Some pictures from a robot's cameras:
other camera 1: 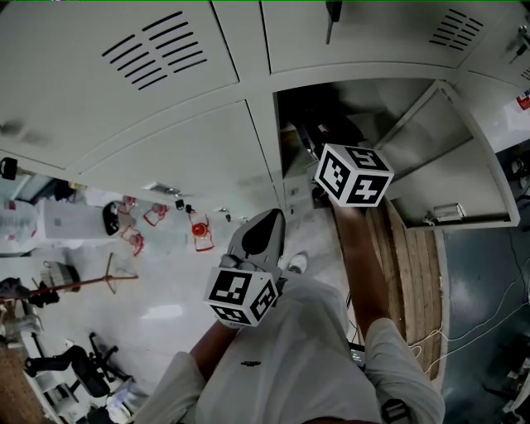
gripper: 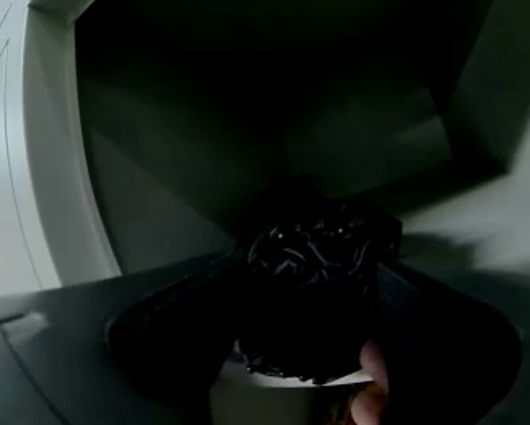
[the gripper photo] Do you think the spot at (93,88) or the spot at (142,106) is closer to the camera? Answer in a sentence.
It's the spot at (93,88).
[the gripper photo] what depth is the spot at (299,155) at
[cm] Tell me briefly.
44.1 cm or so.
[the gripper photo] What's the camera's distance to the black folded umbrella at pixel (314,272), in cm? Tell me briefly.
About 11.3 cm from the camera.
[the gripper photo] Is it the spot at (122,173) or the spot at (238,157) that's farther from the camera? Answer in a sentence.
It's the spot at (238,157).
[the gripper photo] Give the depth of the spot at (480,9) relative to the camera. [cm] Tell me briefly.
Close to 10.9 cm.
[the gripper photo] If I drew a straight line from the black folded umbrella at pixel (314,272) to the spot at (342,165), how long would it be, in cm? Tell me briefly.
Close to 34.3 cm.
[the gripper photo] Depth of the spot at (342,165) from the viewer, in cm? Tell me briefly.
Close to 41.7 cm.
